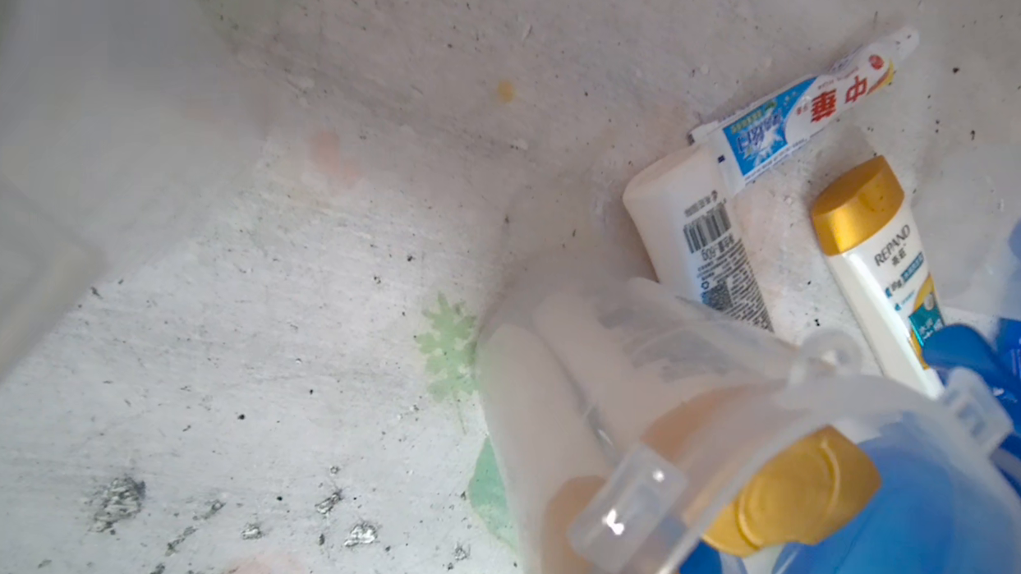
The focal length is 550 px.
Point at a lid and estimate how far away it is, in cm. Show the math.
Pixel: (856, 206)
Edges: (816, 232), (897, 179)
Size in the image = √((897 - 816)² + (232 - 179)²) = 97 px
True size ≈ 3.8 cm
Distance from the camera = focal length × true size / size in the image = 550 × 3.8 / 97 = 21.5 cm
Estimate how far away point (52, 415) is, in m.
0.150
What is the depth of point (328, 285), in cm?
17.0
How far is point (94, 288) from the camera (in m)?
0.148
